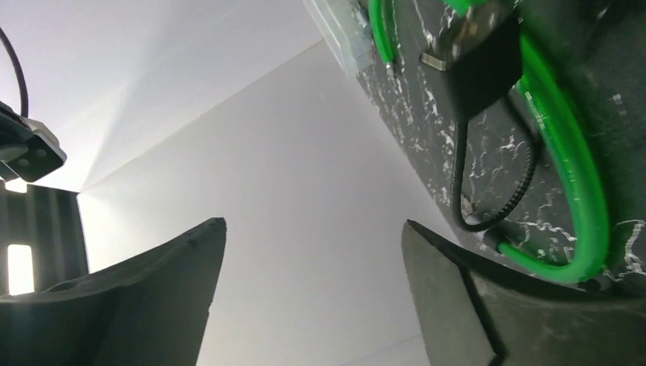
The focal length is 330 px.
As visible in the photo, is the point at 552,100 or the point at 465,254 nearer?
the point at 465,254

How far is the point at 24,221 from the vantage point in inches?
84.16

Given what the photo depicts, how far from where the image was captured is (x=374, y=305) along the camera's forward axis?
702mm

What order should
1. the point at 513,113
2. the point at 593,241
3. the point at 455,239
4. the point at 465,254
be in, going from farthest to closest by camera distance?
the point at 455,239 > the point at 513,113 > the point at 593,241 > the point at 465,254

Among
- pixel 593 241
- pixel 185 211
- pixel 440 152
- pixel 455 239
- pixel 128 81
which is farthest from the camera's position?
pixel 185 211

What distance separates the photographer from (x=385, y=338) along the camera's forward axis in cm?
67.8

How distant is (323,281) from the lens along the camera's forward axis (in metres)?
0.749

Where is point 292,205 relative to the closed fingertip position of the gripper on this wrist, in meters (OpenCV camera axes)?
(-0.060, 0.031, 0.675)

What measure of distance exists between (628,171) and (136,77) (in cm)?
92.4

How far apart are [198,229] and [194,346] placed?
0.134 feet

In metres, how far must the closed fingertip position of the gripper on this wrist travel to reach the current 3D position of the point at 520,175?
0.156

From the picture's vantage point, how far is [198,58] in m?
0.835

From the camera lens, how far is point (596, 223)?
0.510 feet

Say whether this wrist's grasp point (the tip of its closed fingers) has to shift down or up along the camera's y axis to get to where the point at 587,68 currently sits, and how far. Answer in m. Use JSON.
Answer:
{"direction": "up", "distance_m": 0.061}

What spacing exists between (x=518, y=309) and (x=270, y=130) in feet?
2.888

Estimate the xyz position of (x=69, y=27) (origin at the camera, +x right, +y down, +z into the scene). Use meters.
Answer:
(-0.496, -0.318, 0.652)

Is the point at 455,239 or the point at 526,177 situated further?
the point at 455,239

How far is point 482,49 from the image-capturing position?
0.357ft

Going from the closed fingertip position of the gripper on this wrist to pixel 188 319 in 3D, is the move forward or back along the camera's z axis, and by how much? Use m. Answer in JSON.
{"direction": "back", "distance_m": 0.041}

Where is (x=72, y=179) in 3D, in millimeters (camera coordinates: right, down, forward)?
(-772, -21, 1030)

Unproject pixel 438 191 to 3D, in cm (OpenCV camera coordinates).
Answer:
(21.1, 0.8, 57.3)

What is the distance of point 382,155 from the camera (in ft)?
2.591

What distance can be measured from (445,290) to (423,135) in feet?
1.234

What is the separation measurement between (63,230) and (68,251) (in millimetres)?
157

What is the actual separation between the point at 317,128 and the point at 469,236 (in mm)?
494

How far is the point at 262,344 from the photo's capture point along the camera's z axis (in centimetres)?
75.2

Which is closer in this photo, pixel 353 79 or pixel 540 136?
pixel 540 136
